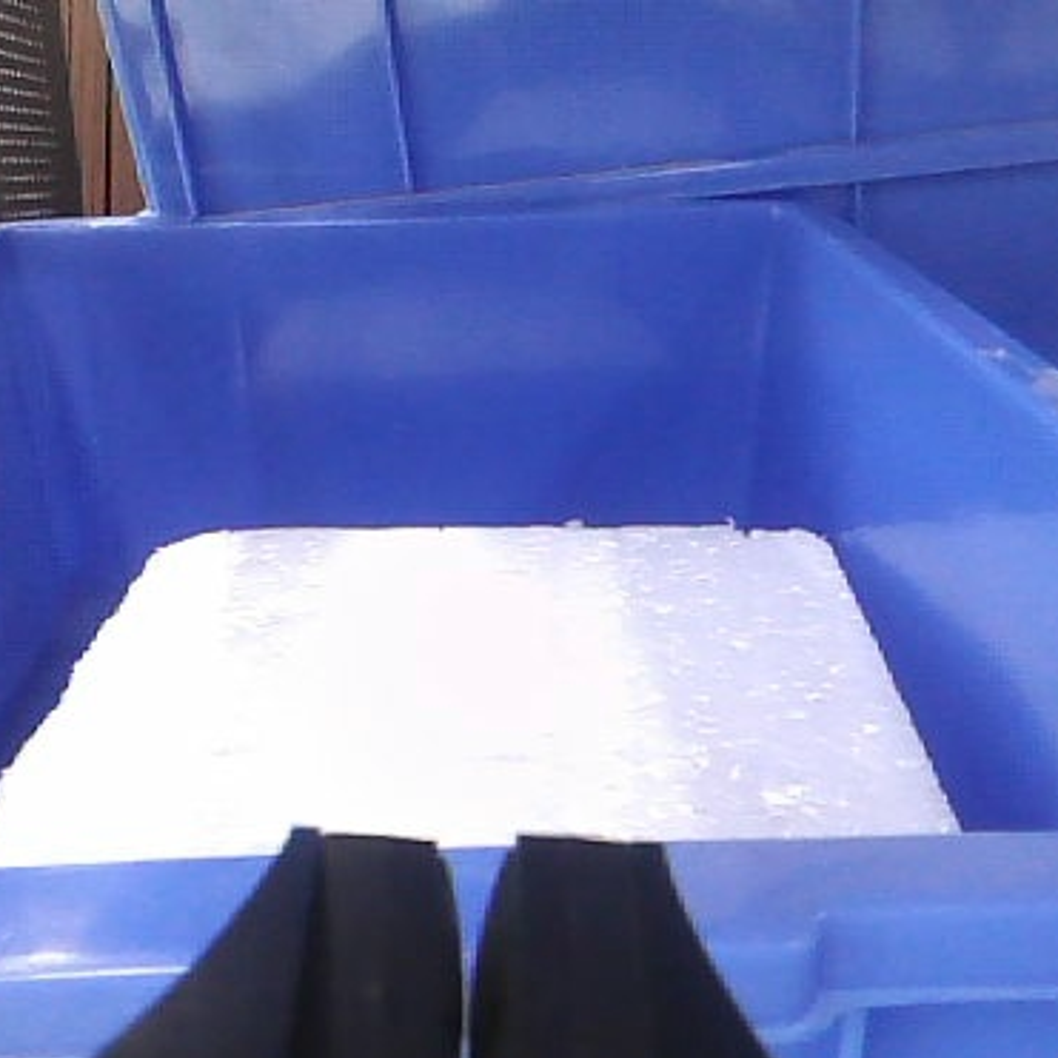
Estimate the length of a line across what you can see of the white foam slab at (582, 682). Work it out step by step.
True span ≈ 24.9 cm
Edge pixels: (61, 701), (887, 671)
Span in pixels = √((887 − 61)² + (701 − 671)²) = 827 px
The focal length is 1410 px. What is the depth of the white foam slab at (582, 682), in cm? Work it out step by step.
Distance from the camera = focal length × true span ÷ span in pixels = 1410 × 24.9 ÷ 827 = 42.5 cm
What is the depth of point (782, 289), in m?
0.575
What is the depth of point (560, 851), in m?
0.113
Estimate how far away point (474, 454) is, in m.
0.617
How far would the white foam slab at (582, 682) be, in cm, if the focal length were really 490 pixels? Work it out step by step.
Distance from the camera = focal length × true span ÷ span in pixels = 490 × 24.9 ÷ 827 = 14.8 cm
